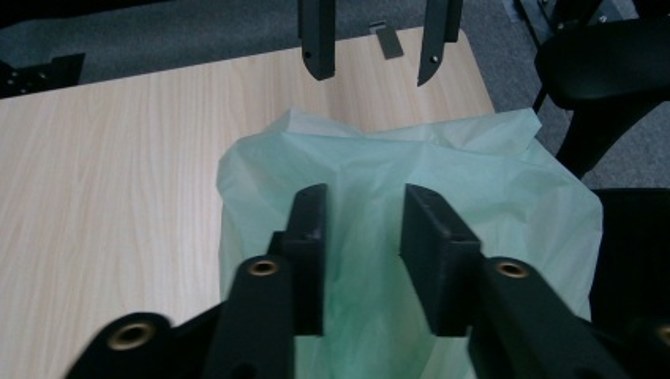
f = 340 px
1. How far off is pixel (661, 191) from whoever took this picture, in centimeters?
approximately 49.8 cm
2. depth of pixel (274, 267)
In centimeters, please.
approximately 7.0 cm
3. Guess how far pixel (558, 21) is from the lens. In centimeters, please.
approximately 117.7 cm
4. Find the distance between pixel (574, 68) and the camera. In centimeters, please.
approximately 33.2 cm
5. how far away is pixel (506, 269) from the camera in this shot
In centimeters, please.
approximately 6.9 cm
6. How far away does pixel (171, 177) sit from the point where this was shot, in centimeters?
approximately 34.7 cm
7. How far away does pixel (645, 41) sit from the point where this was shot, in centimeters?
approximately 33.0 cm
